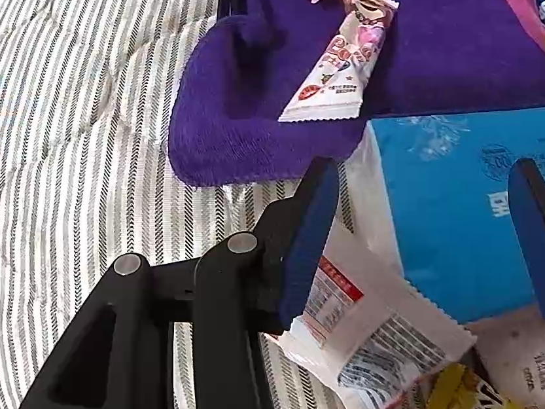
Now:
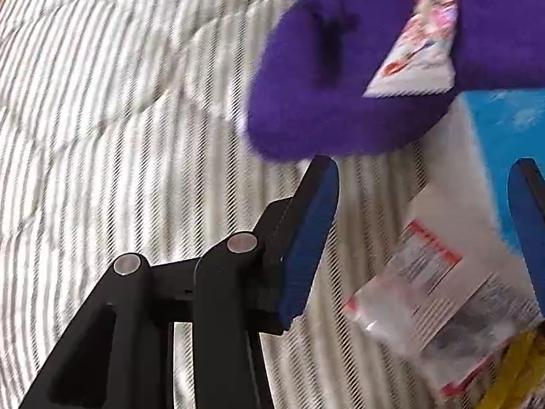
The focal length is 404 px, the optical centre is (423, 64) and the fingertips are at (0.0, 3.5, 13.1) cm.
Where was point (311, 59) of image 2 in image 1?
[232, 81]
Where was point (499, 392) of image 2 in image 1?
out of view
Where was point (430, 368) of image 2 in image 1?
[347, 399]
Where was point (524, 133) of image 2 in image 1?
[437, 162]
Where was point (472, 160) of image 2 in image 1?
[380, 191]
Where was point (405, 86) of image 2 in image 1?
[318, 110]
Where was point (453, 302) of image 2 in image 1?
[355, 339]
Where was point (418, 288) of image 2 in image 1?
[321, 322]
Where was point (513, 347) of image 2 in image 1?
[442, 380]
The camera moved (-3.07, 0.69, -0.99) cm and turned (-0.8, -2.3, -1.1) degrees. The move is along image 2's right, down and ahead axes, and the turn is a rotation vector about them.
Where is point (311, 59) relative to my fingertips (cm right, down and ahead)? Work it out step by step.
In image 1: (232, 81)
Lens distortion: too large to triangulate
Depth by eye ≈ 17.6 cm
Right of the camera = (x − centre x) × depth / focal length = (311 − 423) × 17.6 / 404 = -4.9 cm
Down from the camera = (y − centre y) × depth / focal length = (59 − 64) × 17.6 / 404 = -0.2 cm
Offset = (right, down, depth) − fingertips = (-4.9, -0.2, 17.6) − (0.0, 3.5, 13.1) = (-4.9, -3.7, 4.5) cm
Would closing now pinch that exact spot? no
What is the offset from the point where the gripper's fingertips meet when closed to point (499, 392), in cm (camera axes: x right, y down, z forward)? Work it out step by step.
In image 1: out of view, so can't triangulate
Depth by eye ≈ 13.4 cm
Right of the camera ≈ 3.4 cm
Down from the camera ≈ 14.8 cm
Offset = (right, down, depth) − fingertips = (3.4, 14.8, 13.4) − (0.0, 3.5, 13.1) = (3.4, 11.3, 0.3) cm
Would closing now pinch that exact spot? no
